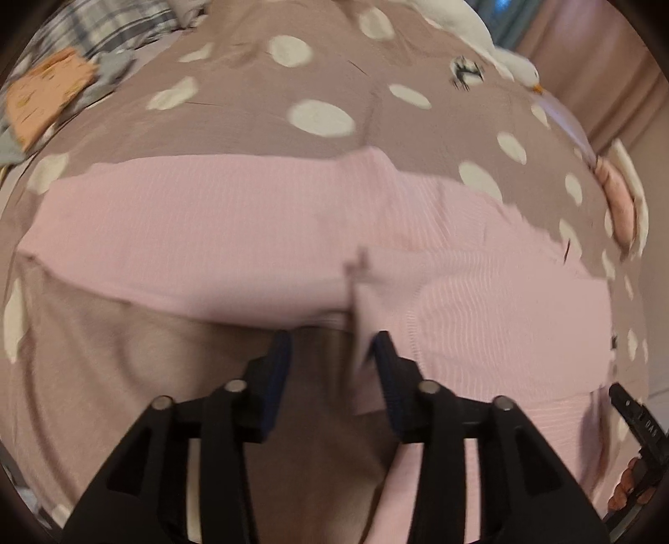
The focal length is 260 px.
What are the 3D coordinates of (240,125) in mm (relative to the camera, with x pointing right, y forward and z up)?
(-89, 201, 139)

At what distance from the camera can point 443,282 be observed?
164mm

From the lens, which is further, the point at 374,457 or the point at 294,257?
the point at 294,257

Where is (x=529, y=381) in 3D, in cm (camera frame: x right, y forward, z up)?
(15.6, 14.9, -8.6)

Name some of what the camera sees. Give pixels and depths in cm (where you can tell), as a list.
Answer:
- pink ribbed garment (208, 242): 14.6 cm
- orange cloth (45, 96)
- brown spotted bedspread (250, 125): 20.3 cm

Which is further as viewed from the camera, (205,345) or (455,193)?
(455,193)

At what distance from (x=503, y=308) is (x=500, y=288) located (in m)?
0.02

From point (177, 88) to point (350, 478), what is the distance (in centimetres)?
41.5

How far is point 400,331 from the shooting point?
0.14m

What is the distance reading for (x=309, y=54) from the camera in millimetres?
283

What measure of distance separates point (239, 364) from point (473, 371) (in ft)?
0.47

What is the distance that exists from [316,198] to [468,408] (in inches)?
6.24

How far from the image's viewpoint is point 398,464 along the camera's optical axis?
0.11 metres

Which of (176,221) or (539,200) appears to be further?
(539,200)

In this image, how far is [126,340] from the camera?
0.11m

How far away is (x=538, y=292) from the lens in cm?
19.2

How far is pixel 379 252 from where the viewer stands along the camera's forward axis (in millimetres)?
162

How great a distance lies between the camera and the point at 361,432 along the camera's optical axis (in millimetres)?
118
